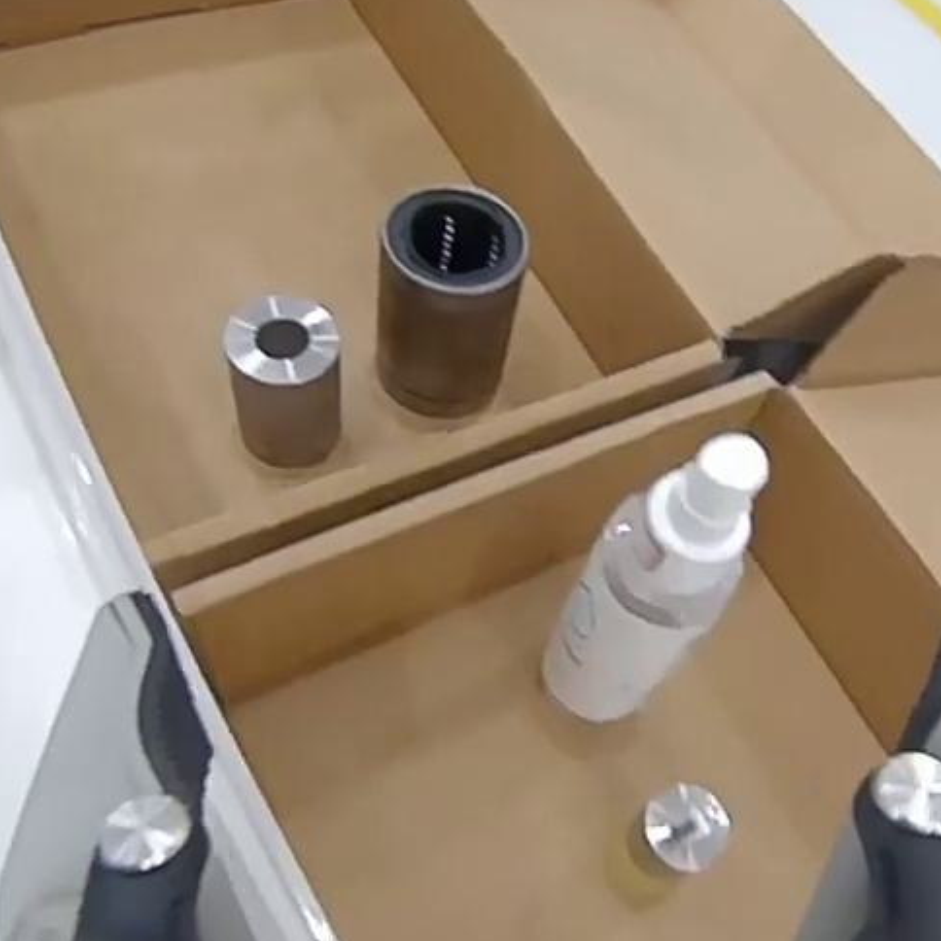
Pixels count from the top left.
Checking: how far is the small metal stud from my camera right now?
A: 10.5 inches
B: 16.5 inches
Answer: A: 10.5 inches
Determine the length of the steel plug.
A: 5.2 inches
B: 1.1 inches
C: 11.3 inches
D: 2.4 inches
Answer: D: 2.4 inches
What's the camera depth reading for the dark sleeve?
A: 19.8 inches
B: 12.4 inches
C: 7.8 inches
D: 31.5 inches
Answer: B: 12.4 inches
I want to know how far the upright white bottle is from the camera.
A: 88.1 inches
B: 9.6 inches
C: 20.1 inches
D: 42.1 inches
Answer: B: 9.6 inches
